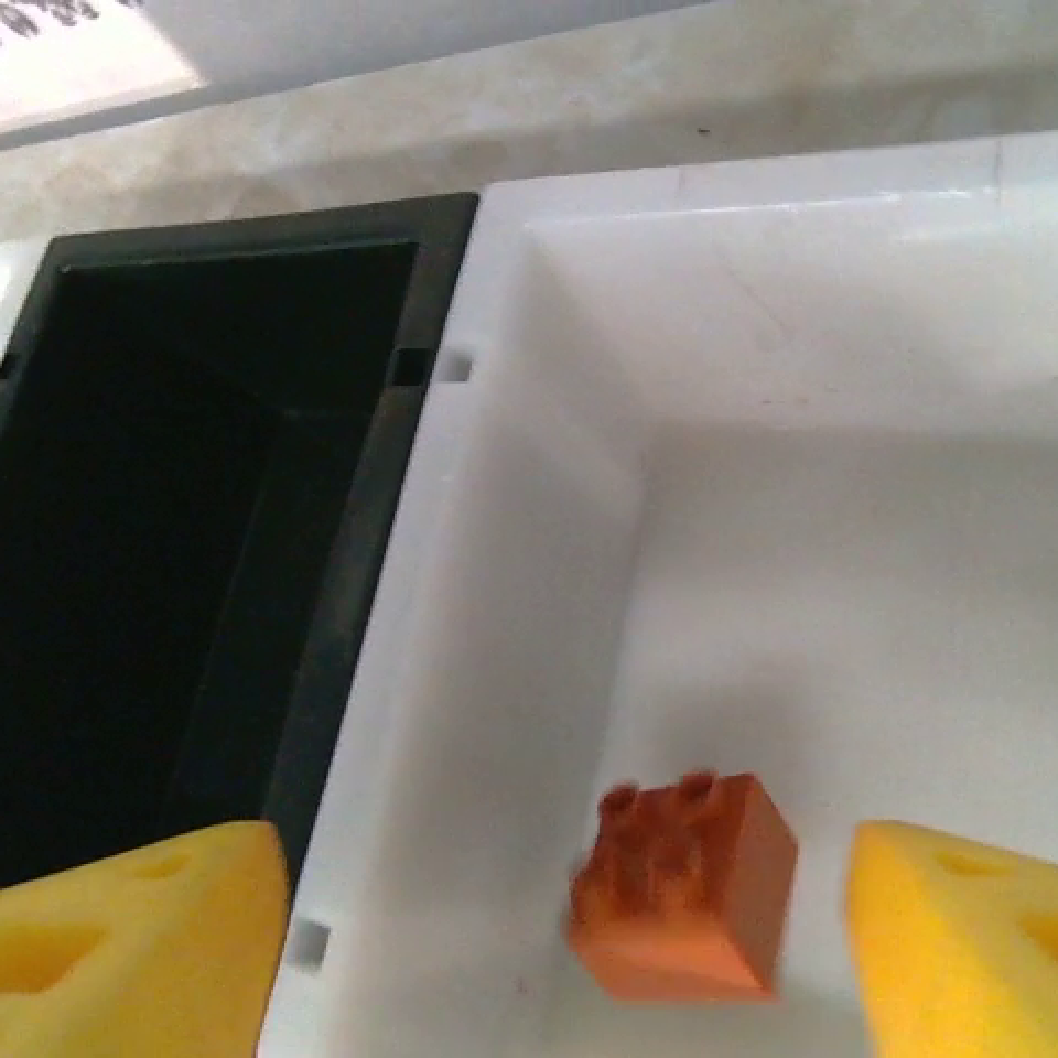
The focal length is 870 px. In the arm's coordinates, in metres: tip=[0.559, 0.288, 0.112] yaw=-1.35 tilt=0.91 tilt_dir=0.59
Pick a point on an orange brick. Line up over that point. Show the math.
Orange brick: pixel (682, 889)
Where the gripper would land: (695, 870)
Offset right in the image ≈ -0.003 m
Offset up in the image ≈ -0.002 m
Image right, in the arm's axes = (cos(yaw), sin(yaw)) = (cos(-1.35), sin(-1.35)) = (0.219, -0.976)
Image up, in the arm's axes = (-sin(yaw), cos(yaw)) = (0.976, 0.219)
Move = offset right · image right + offset up · image up = -0.003 · (0.219, -0.976) + (-0.002) · (0.976, 0.219) = (-0.003, 0.002) m
New position = tip + move = (0.559, 0.288) + (-0.003, 0.002) = (0.556, 0.290) m
Length of the move = √((-0.003)² + 0.002²) = 0.004 m
Lined up to begin with (within 0.02 m)? 0.004 < 0.02, so yes
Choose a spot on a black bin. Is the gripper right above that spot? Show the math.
Black bin: pixel (144, 574)
Where the gripper would land: (695, 870)
Offset right in the image ≈ -0.144 m
Offset up in the image ≈ 0.072 m
Image right, in the arm's axes = (cos(yaw), sin(yaw)) = (cos(-1.35), sin(-1.35)) = (0.219, -0.976)
Image up, in the arm's axes = (-sin(yaw), cos(yaw)) = (0.976, 0.219)
Move = offset right · image right + offset up · image up = -0.144 · (0.219, -0.976) + 0.072 · (0.976, 0.219) = (0.039, 0.156) m
New position = tip + move = (0.559, 0.288) + (0.039, 0.156) = (0.598, 0.444) m
Length of the move = √(0.039² + 0.156²) = 0.161 m
Lined up (within 0.02 m)? 0.161 ≥ 0.02, so no
